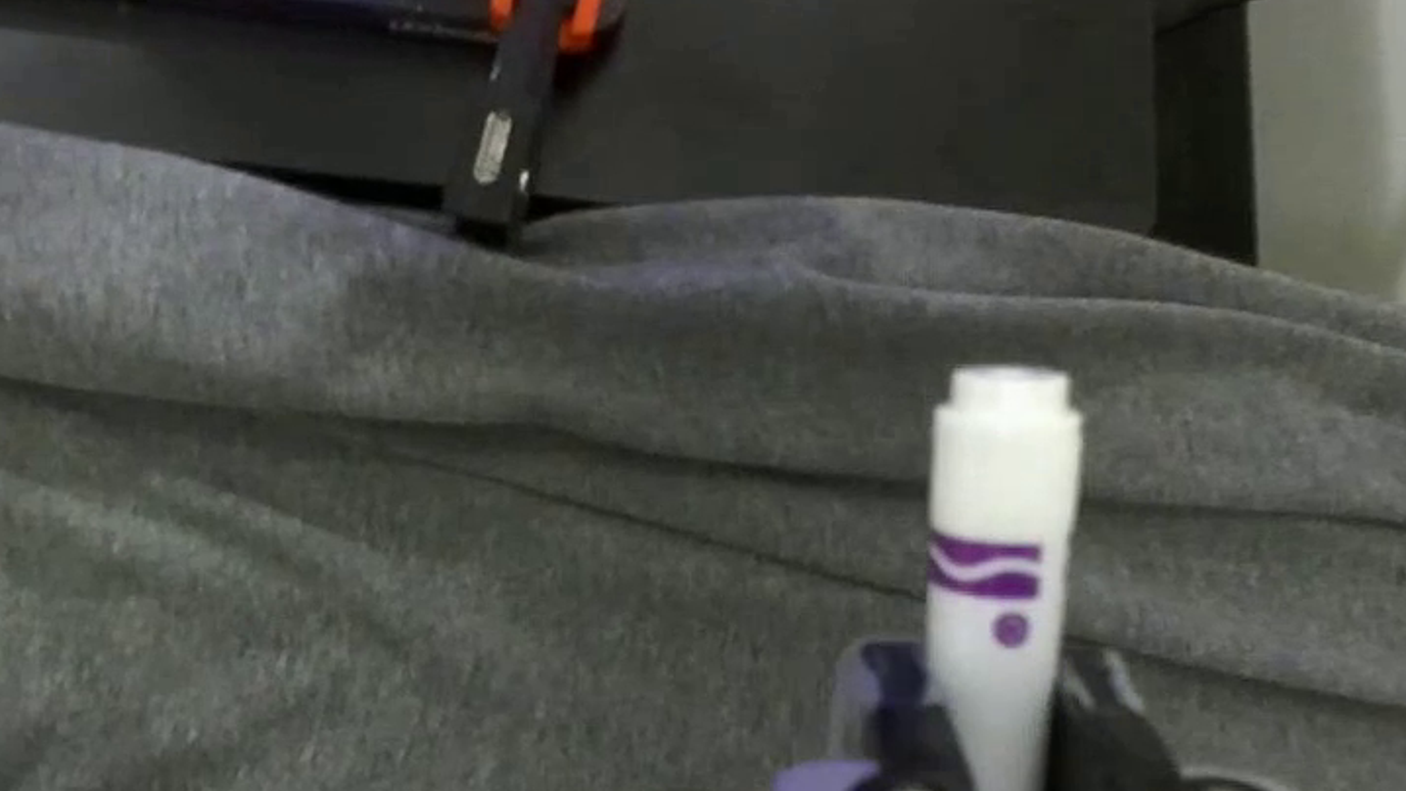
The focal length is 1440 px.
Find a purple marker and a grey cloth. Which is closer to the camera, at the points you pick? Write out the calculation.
Purple marker: pixel (1003, 429), depth ~ 15.0 cm
Grey cloth: pixel (89, 498), depth ~ 34.9 cm
Comparison: 15.0 < 34.9
Closer: purple marker
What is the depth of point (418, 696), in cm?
35.3
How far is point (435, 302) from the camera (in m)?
0.340
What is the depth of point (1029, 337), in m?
0.379
